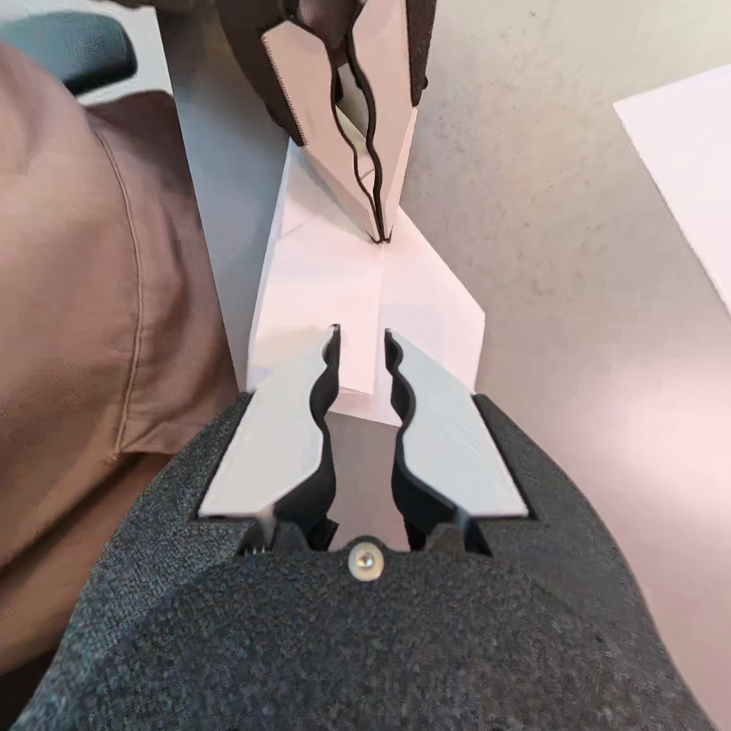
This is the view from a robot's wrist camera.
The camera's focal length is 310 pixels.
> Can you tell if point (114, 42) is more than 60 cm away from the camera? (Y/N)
N.
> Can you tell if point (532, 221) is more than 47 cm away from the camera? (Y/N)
N.
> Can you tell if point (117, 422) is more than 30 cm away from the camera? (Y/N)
N.
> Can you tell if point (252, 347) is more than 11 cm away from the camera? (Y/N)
Y.
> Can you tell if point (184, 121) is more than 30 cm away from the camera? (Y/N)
N.
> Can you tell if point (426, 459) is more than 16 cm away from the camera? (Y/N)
N.
